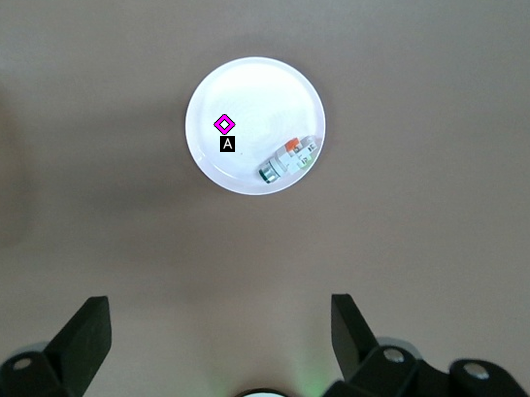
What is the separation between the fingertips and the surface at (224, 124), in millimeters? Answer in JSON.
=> {"answer_mm": 364}
